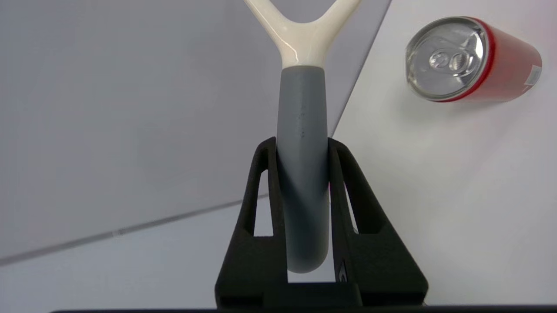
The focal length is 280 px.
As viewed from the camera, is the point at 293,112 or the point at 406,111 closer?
the point at 293,112

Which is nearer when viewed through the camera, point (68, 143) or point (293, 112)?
point (293, 112)

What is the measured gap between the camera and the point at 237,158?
1.433ft

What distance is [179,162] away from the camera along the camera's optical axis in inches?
15.58

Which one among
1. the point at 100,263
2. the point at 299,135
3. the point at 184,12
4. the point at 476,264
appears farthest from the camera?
the point at 100,263

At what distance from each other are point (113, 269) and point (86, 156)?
0.671ft

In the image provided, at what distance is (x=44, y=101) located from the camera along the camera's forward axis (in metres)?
0.282

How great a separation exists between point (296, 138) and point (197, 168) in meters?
0.334

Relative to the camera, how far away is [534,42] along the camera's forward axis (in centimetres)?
26.6

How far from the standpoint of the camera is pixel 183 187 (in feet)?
1.391

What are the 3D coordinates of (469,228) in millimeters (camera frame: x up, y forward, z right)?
(-82, 331, 223)

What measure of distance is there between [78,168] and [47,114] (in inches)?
2.91

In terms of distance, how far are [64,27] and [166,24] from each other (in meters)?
0.089

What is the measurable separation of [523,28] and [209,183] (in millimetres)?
422

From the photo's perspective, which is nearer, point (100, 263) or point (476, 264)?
point (476, 264)

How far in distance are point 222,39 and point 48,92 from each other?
187mm

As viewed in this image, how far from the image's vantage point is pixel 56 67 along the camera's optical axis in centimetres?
26.9

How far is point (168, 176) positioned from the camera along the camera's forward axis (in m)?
0.401

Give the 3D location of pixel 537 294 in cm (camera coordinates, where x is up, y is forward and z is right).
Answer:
(-13.9, 28.8, 26.2)

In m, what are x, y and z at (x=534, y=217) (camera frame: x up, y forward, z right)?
(-0.058, 0.281, 0.254)

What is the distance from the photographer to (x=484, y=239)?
32.0 cm

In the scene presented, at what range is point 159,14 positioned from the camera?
0.924 ft

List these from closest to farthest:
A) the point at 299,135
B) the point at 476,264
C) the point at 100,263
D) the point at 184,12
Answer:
the point at 299,135, the point at 184,12, the point at 476,264, the point at 100,263
